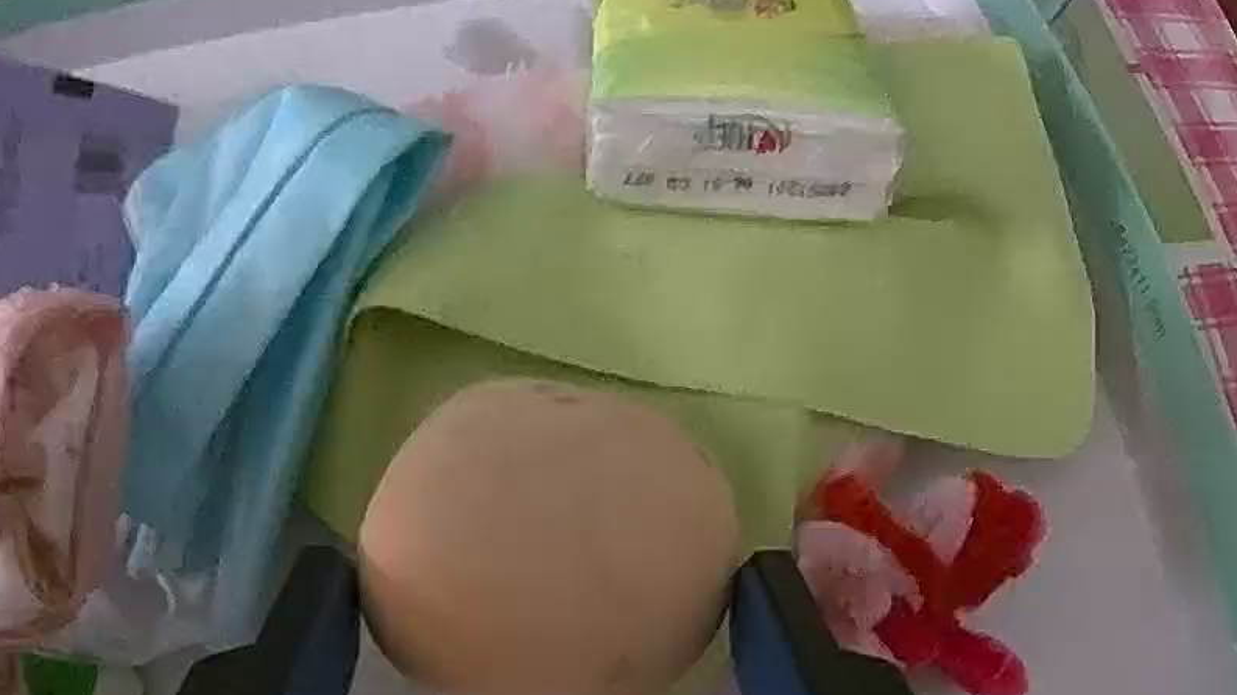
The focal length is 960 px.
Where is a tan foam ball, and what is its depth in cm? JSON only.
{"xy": [550, 555], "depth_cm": 11.2}
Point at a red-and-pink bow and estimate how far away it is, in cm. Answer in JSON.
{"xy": [932, 563], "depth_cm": 13.2}
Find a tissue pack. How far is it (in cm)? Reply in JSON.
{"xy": [737, 95], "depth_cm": 13.4}
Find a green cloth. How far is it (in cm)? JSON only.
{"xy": [768, 313], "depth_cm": 14.6}
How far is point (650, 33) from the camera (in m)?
0.145
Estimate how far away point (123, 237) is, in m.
0.179
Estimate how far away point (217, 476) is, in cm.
14.6
